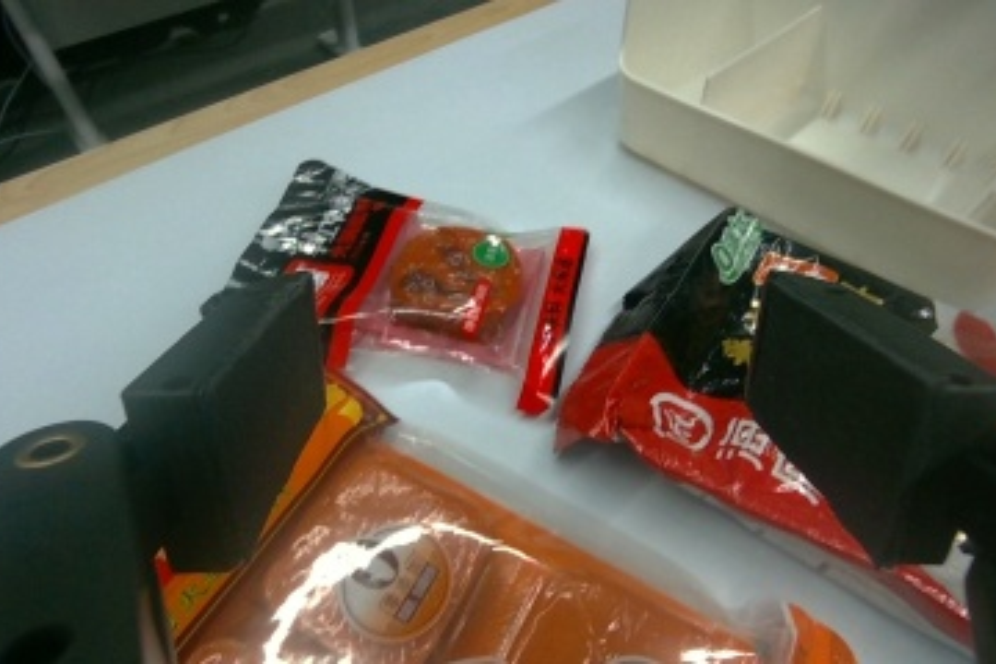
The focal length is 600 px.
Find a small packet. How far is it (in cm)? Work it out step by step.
Position in the image: (449, 289)
Opposite edges: (251, 245), (567, 326)
Size in the image = √((567 - 251)² + (326 - 245)²) = 326 px
Physical size ≈ 15.4 cm
Distance from the camera = focal length × physical size / size in the image = 600 × 15.4 / 326 = 28.3 cm
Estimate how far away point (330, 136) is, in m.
0.374
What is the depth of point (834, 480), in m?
0.081
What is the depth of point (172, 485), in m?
0.063
